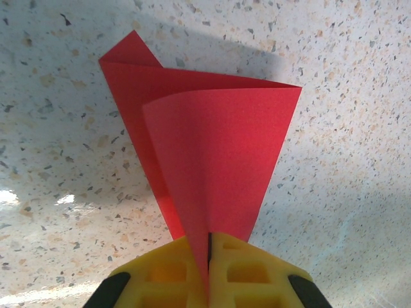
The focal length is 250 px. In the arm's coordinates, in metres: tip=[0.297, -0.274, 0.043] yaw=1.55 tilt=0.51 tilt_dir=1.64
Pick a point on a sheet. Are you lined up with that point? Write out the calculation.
Sheet: at (212, 147)
Going straight down, the gripper lands at: (179, 205)
Gap right in the picture ≈ 0.017 m
Gap up in the picture ≈ 0.024 m
Picture right, in the arm's axes = (cos(yaw), sin(yaw)) = (cos(1.55), sin(1.55)) = (0.021, 1.000)
Picture up, in the arm's axes = (-sin(yaw), cos(yaw)) = (-1.000, 0.021)
Move = gap right × picture right + gap up × picture up = 0.017 × (0.021, 1.000) + 0.024 × (-1.000, 0.021) = (-0.024, 0.018) m
New position = tip + move = (0.297, -0.274) + (-0.024, 0.018) = (0.273, -0.256) m
Distance to move = √((-0.024)² + 0.018²) = 0.030 m
Lined up (within 0.02 m)? 0.030 ≥ 0.02, so no
